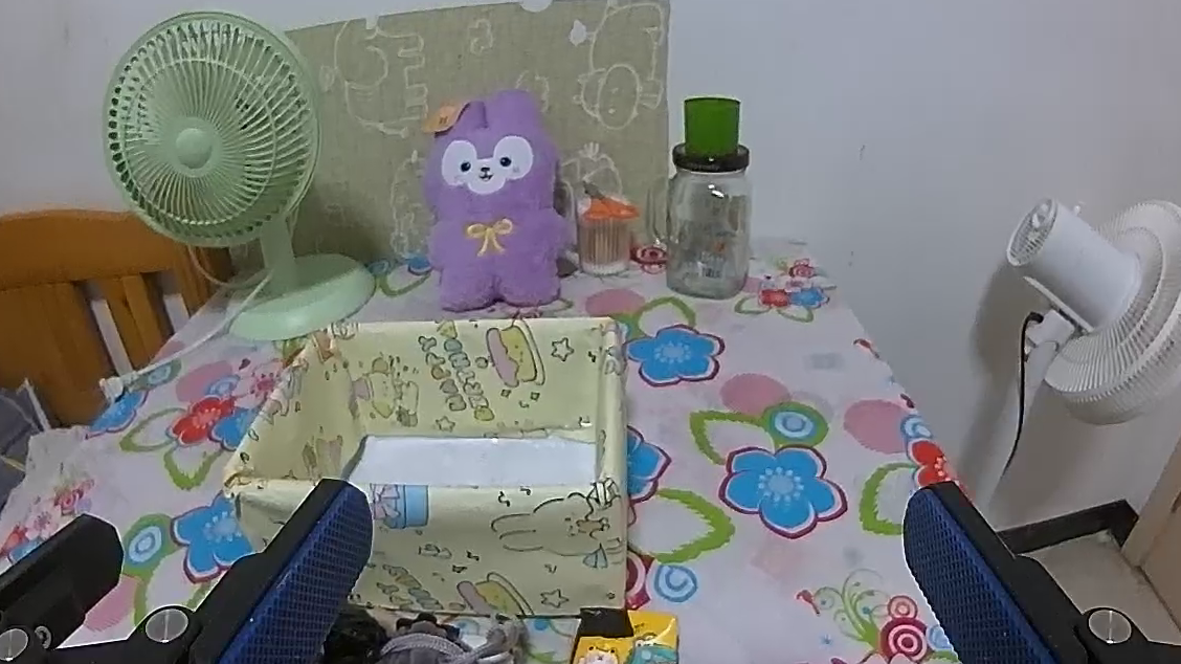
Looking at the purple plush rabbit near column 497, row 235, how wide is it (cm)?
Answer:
Around 12.5 centimetres across.
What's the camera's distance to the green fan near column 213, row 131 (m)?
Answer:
The camera is 0.430 metres from the green fan near column 213, row 131.
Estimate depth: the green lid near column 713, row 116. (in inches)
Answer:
I'd estimate 21.8 inches.
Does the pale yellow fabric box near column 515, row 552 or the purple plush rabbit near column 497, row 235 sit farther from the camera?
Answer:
It's the purple plush rabbit.
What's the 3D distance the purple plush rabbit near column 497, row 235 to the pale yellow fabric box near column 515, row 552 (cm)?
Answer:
36.7 centimetres
